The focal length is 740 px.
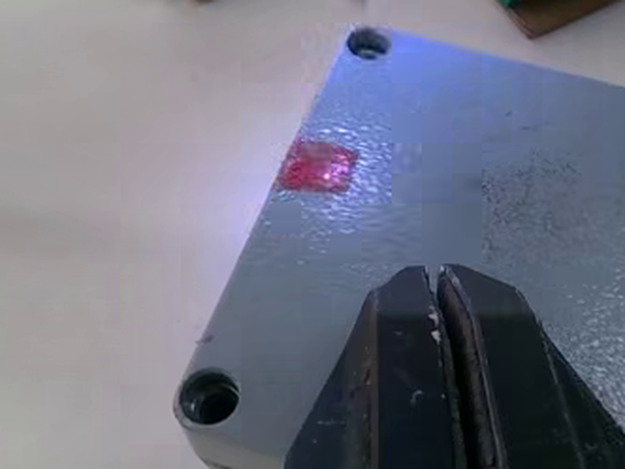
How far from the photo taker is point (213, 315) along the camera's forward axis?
9.9 cm

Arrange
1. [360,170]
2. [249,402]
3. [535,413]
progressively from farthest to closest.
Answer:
[360,170], [249,402], [535,413]

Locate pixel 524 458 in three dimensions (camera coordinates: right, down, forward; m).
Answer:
(0.018, 0.019, 0.063)

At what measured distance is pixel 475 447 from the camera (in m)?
0.068

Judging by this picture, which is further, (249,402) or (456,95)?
(456,95)

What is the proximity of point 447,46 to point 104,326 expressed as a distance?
0.087m

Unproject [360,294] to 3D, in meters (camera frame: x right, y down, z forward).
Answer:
(0.007, 0.008, 0.099)

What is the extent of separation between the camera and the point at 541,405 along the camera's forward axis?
72mm

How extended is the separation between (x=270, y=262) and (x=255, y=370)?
1.7cm

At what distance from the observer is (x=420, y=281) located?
0.098m

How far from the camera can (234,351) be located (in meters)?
0.095

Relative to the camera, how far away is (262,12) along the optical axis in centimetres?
20.5

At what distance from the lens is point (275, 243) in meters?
0.105

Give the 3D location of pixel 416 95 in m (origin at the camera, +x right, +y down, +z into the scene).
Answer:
(0.017, -0.023, 0.121)

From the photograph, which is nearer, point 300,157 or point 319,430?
point 319,430

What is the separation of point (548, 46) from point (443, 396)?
0.147 meters

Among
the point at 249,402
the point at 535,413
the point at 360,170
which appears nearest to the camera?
the point at 535,413

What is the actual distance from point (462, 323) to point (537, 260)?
0.019m

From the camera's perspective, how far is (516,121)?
11.8cm

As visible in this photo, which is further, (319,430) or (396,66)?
(396,66)

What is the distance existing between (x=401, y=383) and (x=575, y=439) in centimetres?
1.8

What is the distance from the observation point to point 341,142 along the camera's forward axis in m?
0.116
